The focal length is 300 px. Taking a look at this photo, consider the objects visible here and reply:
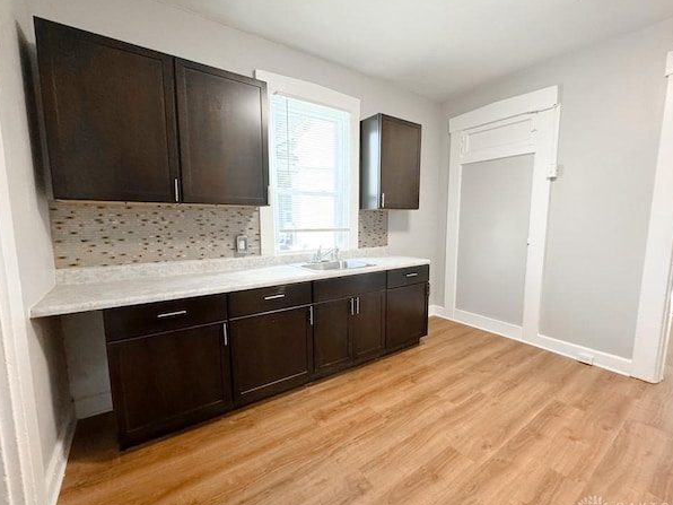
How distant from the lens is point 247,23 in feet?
7.40

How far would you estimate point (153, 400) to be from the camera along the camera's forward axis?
1680mm

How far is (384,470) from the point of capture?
150 centimetres

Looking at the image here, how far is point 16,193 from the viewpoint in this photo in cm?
135

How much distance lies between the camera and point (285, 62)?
101 inches

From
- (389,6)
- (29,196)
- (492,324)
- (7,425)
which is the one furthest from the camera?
(492,324)

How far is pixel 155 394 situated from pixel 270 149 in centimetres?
192

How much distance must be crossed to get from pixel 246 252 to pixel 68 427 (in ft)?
4.92

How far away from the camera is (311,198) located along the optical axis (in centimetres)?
284

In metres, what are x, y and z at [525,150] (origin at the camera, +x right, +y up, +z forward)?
(1.88, 1.00, 2.89)

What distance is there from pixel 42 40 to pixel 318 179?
6.19 feet

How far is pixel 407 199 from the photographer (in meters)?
3.11

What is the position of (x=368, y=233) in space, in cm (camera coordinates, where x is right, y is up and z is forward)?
(36, 21, 327)

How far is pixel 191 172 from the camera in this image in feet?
6.30

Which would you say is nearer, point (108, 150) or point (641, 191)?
point (108, 150)

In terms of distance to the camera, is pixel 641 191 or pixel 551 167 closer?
pixel 641 191

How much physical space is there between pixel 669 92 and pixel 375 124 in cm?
216

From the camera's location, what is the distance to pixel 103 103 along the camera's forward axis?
5.41 feet

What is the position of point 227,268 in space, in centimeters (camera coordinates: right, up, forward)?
(-85, -13, 237)

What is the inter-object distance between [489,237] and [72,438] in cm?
380

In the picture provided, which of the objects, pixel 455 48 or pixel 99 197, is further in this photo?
pixel 455 48

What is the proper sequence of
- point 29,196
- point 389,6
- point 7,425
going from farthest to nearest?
point 389,6 > point 29,196 > point 7,425

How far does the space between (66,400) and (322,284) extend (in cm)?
173
